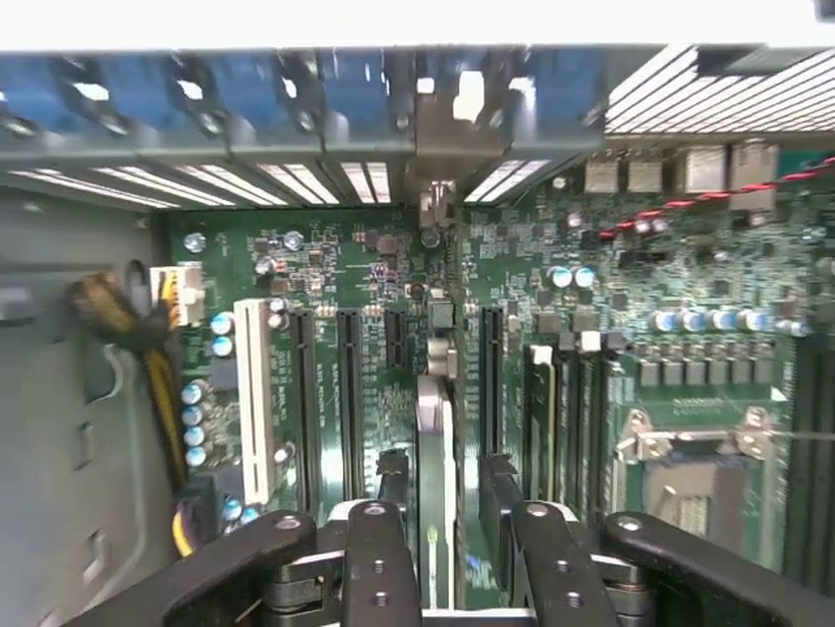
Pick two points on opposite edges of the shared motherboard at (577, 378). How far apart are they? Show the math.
Real size ≈ 27.5 cm
Endpoints: (185, 428), (796, 351)
Apparent size = sqrt((796 - 185)^2 + (428 - 351)^2) = 616 px
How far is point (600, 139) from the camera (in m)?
0.114
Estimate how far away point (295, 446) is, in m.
0.226
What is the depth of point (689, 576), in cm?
8.4
